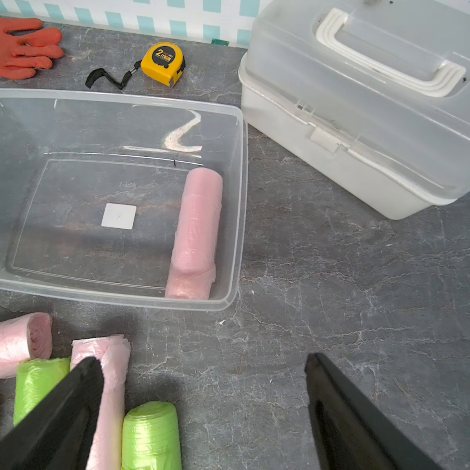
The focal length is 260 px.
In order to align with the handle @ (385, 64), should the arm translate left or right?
right
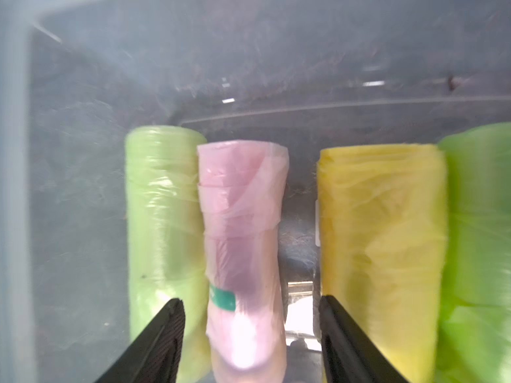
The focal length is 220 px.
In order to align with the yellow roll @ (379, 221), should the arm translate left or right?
right
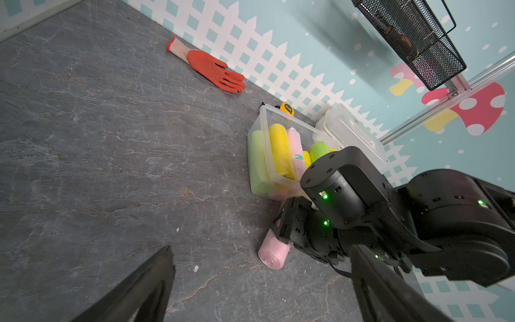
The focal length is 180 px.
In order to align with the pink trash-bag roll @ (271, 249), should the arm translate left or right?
right
